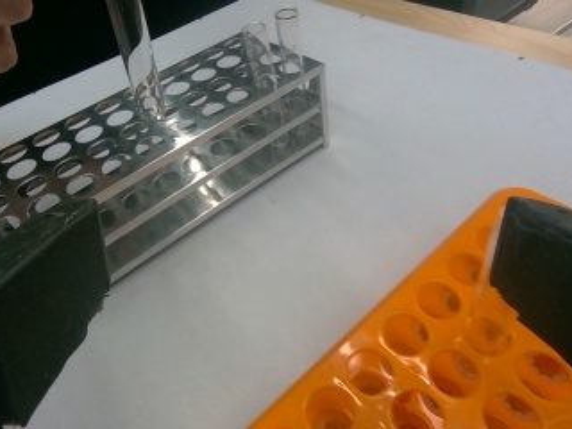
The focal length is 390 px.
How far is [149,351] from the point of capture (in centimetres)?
22.4

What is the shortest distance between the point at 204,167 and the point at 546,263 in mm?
220

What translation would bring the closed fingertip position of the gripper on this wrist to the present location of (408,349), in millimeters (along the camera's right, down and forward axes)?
(46, 47, 49)

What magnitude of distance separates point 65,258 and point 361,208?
22.9 cm

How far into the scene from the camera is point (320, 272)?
246 mm

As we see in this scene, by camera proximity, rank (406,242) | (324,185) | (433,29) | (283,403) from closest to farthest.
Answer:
(283,403)
(406,242)
(324,185)
(433,29)

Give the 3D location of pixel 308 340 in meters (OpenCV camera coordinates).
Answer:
(0.012, 0.070, 0.217)

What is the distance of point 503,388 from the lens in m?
0.145

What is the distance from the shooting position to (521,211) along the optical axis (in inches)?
3.02

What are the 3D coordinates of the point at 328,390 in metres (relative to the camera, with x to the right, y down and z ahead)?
(0.016, 0.069, 0.153)

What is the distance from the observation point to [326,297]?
233 millimetres

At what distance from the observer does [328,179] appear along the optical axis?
11.83 inches

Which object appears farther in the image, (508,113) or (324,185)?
(508,113)

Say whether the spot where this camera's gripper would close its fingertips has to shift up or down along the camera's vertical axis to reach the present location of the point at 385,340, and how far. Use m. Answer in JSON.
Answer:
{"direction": "down", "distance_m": 0.044}

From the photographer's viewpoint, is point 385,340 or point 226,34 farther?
point 226,34

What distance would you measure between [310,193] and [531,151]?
0.547 feet

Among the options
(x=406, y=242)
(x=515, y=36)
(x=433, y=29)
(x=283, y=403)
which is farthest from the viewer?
(x=433, y=29)

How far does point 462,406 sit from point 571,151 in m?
0.234

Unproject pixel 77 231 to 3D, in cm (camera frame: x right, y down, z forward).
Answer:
(-3.9, 0.3, 7.1)

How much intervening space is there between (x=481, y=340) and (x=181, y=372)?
152mm

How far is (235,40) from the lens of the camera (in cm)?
32.3

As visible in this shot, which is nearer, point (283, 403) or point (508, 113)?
point (283, 403)

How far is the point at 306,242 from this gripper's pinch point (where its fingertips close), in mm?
151

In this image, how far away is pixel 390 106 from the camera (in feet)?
1.159

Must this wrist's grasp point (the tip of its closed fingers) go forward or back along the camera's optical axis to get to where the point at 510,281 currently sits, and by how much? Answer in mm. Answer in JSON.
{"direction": "back", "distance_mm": 32}

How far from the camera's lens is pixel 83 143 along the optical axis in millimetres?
246

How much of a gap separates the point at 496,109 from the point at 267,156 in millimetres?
198
